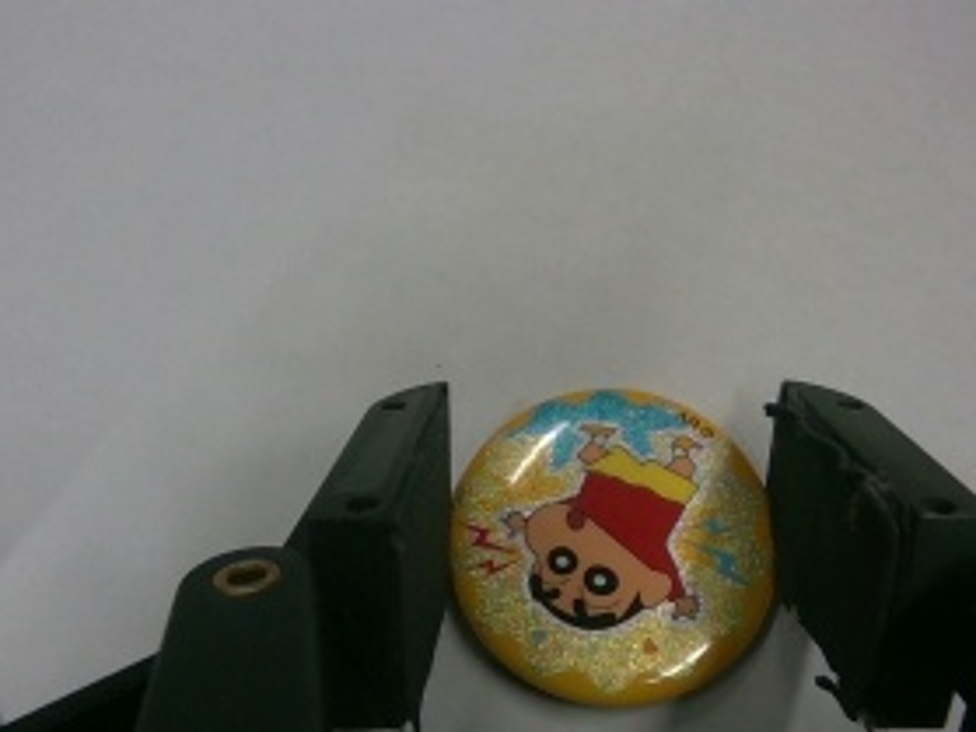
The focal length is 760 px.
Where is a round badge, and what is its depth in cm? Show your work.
Position in the image: (610, 558)
Endpoints: (451, 564), (768, 532)
Size in pixels = sqrt((768 - 451)**2 + (564 - 532)**2) = 319 px
Real size ~ 3.8 cm
Distance = focal length * real size / size in pixels = 760 * 3.8 / 319 = 9.1 cm
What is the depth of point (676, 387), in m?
0.119
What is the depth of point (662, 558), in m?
0.088
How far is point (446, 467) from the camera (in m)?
0.094
